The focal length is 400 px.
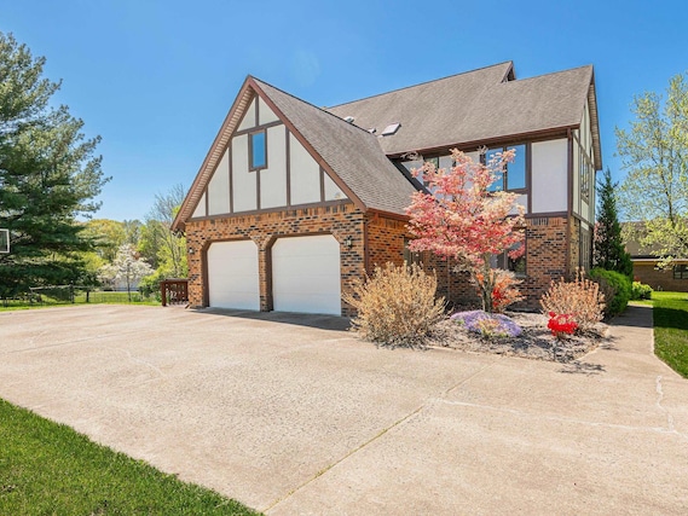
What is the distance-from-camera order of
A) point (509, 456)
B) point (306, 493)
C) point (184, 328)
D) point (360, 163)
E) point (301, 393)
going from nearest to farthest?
point (306, 493)
point (509, 456)
point (301, 393)
point (184, 328)
point (360, 163)

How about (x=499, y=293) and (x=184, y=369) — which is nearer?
(x=184, y=369)

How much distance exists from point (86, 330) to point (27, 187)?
17154 mm

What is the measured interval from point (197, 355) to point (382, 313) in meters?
3.73

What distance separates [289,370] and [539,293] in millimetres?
9590

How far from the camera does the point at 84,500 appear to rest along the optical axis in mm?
2855

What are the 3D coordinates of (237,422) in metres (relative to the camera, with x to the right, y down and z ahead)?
(-1.16, 1.79, 4.33)

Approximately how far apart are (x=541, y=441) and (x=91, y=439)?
4399 mm

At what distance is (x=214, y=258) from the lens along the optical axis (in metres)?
15.0

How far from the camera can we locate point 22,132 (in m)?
23.0

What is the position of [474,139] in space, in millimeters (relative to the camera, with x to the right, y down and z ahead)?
(4358, -3962, 13414)

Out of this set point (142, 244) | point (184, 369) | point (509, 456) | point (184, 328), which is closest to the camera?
point (509, 456)

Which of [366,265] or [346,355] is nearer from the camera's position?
[346,355]

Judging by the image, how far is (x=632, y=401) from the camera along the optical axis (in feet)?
16.3

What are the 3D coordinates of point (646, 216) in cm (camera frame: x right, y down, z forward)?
(1600, -218, 2138)

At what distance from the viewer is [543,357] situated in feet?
23.5

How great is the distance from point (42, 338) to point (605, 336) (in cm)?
1301

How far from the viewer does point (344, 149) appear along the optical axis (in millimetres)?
13298

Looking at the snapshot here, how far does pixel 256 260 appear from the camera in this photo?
1367 centimetres

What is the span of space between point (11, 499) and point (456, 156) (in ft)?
31.3

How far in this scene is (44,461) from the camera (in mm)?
3433

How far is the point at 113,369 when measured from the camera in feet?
21.3

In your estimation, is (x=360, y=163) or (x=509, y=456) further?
(x=360, y=163)
